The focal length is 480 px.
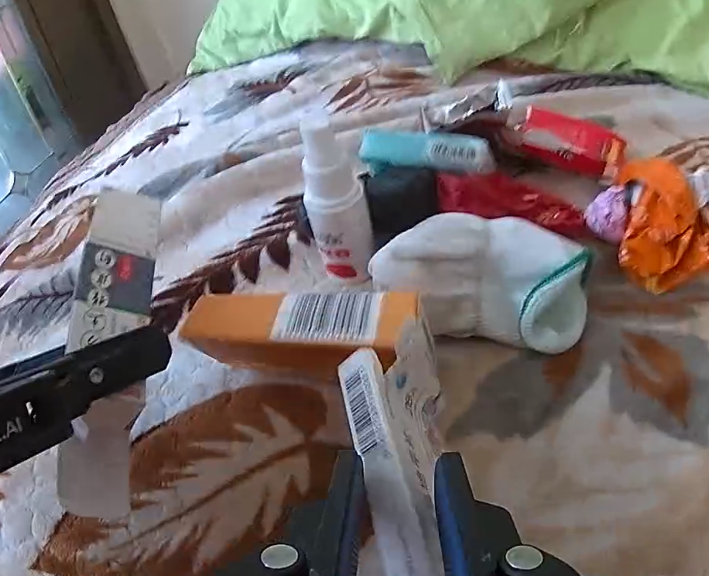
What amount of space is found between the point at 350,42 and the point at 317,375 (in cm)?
50.1

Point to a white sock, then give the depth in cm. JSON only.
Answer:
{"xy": [480, 279], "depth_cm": 19.6}

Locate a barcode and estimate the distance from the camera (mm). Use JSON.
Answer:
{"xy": [366, 413], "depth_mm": 136}

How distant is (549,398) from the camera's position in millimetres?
181

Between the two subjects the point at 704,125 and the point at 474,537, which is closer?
the point at 474,537

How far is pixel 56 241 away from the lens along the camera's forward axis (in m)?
0.409

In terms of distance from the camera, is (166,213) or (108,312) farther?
(166,213)

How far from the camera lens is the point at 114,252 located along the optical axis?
18.6cm

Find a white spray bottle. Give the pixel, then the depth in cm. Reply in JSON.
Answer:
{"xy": [333, 209], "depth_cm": 22.4}

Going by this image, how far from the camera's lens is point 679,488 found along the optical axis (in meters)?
0.131

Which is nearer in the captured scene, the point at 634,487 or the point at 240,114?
the point at 634,487

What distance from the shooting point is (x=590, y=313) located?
206 mm

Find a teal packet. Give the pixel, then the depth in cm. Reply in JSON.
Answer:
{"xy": [426, 151], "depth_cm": 25.6}

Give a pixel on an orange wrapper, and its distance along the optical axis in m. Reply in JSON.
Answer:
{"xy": [666, 228], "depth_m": 0.183}

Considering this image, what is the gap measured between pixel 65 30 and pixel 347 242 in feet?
3.390

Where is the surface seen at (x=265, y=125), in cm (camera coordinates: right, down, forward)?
(-9.4, -16.9, 46.8)

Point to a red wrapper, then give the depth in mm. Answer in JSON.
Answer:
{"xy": [503, 201], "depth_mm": 233}

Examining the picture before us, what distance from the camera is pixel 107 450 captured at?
0.163m

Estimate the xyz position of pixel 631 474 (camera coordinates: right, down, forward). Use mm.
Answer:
(102, 67, 144)

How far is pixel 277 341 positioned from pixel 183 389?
81mm

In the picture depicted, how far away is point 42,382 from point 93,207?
0.384 metres

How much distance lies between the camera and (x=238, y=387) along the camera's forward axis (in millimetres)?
223

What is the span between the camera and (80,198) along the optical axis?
1.490 feet
